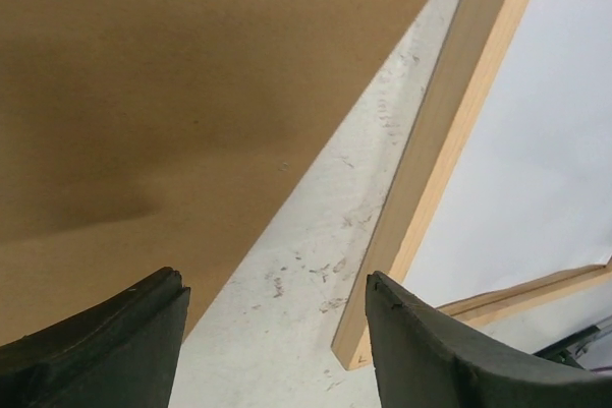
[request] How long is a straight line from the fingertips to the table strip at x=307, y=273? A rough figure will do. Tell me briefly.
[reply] 0.09 metres, roughly.
